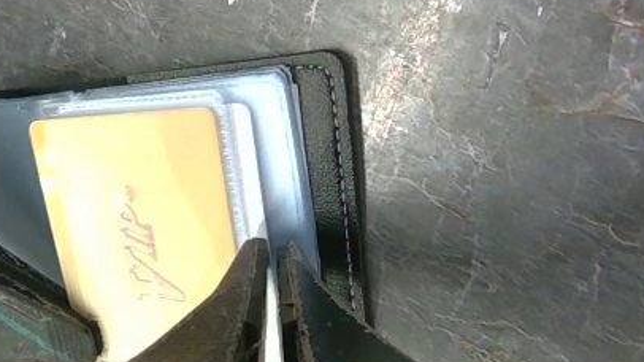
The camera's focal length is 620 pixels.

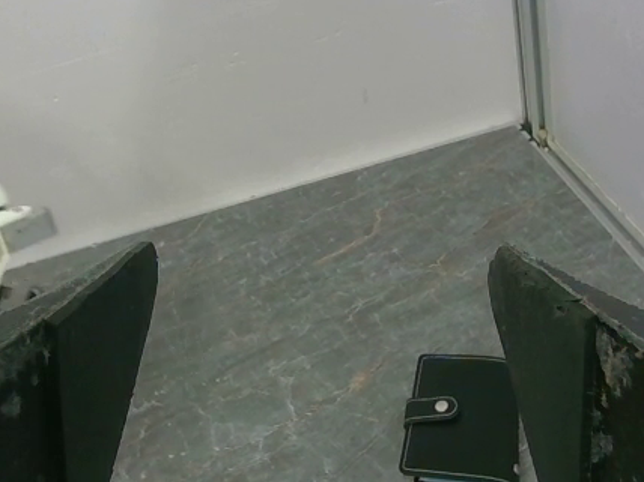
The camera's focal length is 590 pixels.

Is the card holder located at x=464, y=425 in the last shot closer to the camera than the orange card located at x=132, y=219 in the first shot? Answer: No
